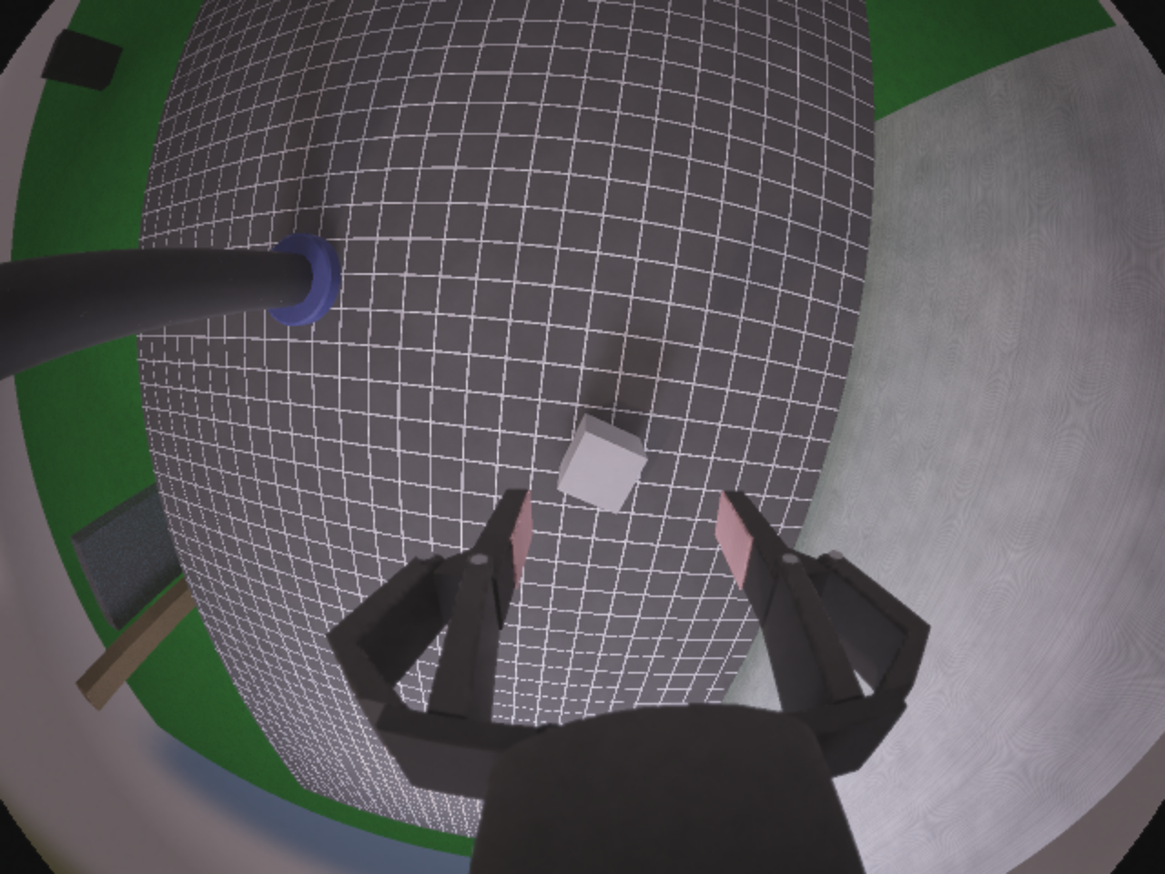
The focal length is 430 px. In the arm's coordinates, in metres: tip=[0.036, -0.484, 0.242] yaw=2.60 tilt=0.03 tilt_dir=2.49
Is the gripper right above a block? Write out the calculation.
Block: at (601, 465)
Spot straight below the gripper: (601, 388)
Offset right in the image: about -0.001 m
Offset up in the image: about -0.049 m
Image right, in the arm's axes = (cos(yaw), sin(yaw)) = (cos(2.60), sin(2.60)) = (-0.857, 0.516)
Image up, in the arm's axes = (-sin(yaw), cos(yaw)) = (-0.516, -0.857)
Move = offset right * image right + offset up * image up = -0.001 * (-0.857, 0.516) + (-0.049) * (-0.516, -0.857) = (0.026, 0.041) m
Goal = tip + move = (0.036, -0.484) + (0.026, 0.041) = (0.062, -0.443) m
Distance to move = sqrt(0.026^2 + 0.041^2) = 0.049 m
Lined up (within 0.02 m)? 0.049 >= 0.02, so no
